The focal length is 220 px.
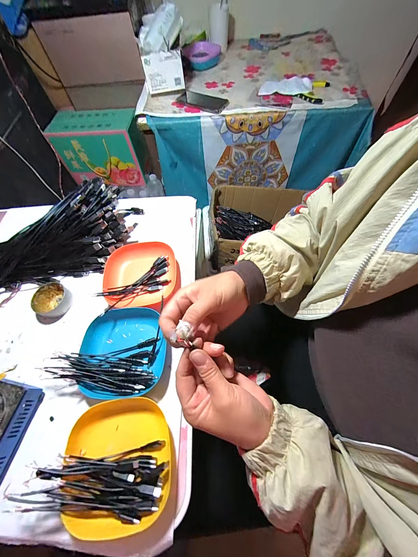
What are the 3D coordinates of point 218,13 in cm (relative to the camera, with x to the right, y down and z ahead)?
(3.4, -93.3, 77.2)

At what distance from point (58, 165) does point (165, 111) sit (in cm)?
50.8

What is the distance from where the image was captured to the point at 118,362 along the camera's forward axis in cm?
35.7

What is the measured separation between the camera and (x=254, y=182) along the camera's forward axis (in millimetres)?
859

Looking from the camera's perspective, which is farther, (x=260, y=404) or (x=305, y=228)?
(x=305, y=228)

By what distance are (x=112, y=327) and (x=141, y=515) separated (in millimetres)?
257

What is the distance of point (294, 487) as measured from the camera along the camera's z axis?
188 mm

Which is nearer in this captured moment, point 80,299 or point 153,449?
point 153,449

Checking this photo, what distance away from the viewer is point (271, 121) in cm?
67.2

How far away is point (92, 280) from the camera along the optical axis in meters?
0.449

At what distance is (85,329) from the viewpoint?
0.403m

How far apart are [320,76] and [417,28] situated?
2.231 feet

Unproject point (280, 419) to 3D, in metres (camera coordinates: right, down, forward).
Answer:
(0.073, 0.144, 0.224)

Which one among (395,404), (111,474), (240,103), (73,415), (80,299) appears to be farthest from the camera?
(240,103)

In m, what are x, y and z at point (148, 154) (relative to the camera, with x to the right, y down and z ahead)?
(-0.268, -0.557, 0.980)

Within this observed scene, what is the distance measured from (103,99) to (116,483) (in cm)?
114.2

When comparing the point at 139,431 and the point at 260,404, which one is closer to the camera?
the point at 260,404

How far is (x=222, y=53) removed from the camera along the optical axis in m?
0.832

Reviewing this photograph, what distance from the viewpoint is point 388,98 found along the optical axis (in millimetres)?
1216

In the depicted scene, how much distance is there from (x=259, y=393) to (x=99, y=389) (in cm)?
24.1

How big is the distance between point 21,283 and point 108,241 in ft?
0.663

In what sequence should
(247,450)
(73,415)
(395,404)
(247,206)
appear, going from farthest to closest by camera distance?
(247,206), (73,415), (247,450), (395,404)

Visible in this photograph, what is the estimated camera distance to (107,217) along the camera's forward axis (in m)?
0.442
